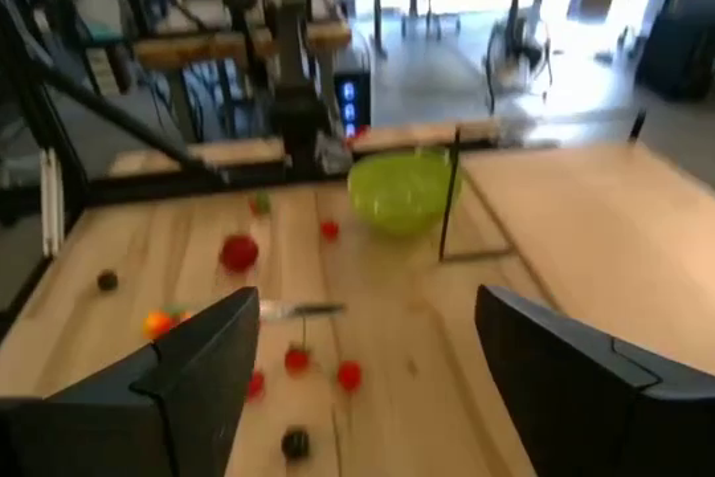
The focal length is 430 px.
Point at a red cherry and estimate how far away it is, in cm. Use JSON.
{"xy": [240, 251], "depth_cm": 53.6}
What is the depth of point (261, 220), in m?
0.64
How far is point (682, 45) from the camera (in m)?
2.73
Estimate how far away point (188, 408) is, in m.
0.06
